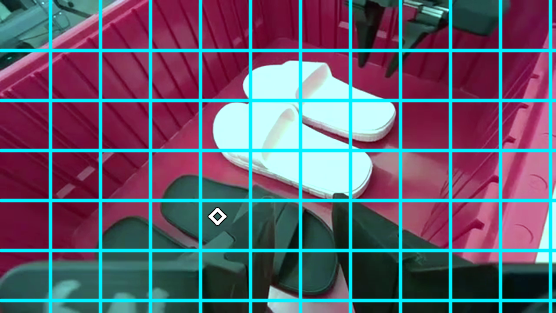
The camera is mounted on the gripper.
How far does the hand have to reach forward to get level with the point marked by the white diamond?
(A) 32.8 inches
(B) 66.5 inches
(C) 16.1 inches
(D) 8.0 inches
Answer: (D)
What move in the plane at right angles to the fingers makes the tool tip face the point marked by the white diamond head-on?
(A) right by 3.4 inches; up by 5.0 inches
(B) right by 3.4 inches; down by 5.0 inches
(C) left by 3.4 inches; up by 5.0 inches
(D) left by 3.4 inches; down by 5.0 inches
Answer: (D)
